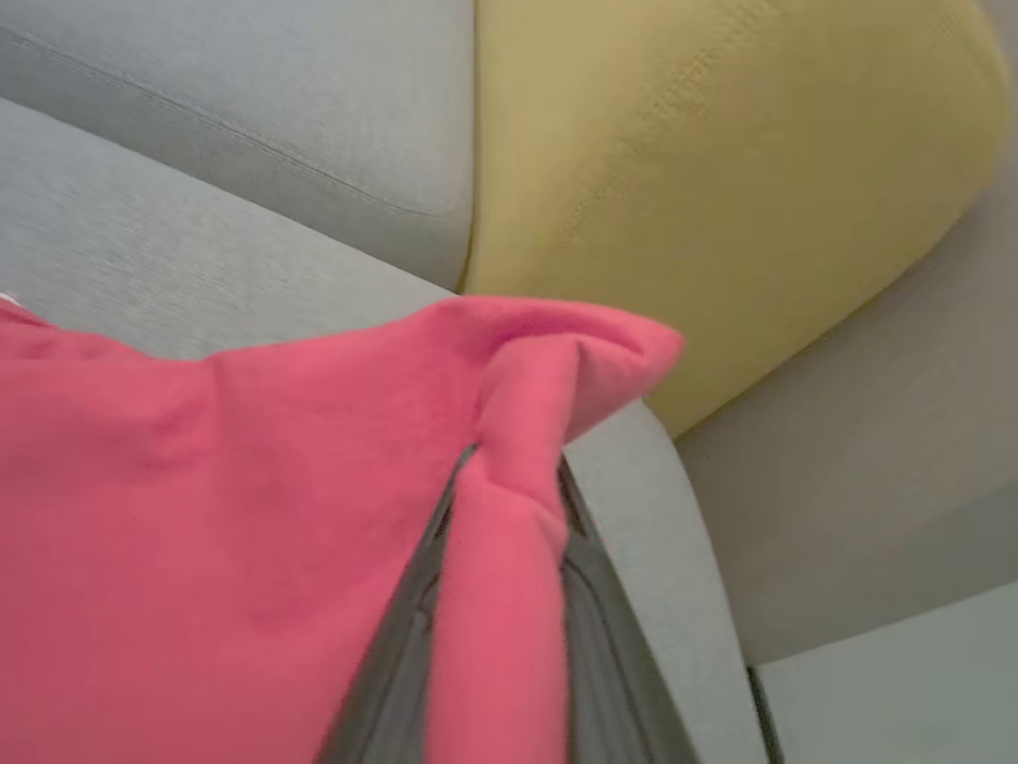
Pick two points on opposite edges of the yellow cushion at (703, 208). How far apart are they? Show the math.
True size ≈ 40.5 cm
Opposite edges: (474, 208), (966, 208)
Size in pixels = 966 - 474 = 492 px
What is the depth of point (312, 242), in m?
0.331
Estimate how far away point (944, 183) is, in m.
0.384
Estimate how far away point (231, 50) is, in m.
0.412
